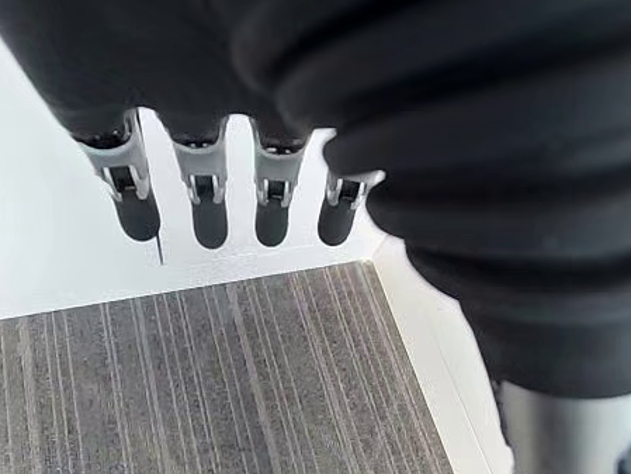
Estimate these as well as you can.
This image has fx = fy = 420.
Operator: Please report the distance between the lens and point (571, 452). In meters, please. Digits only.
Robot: 0.077
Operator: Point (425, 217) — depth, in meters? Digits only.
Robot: 0.070
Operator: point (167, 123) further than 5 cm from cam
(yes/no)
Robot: Yes.
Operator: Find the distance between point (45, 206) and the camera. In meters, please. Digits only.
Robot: 0.410
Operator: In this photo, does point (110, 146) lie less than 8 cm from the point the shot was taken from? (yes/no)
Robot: No.
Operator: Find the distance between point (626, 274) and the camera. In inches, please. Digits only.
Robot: 2.4
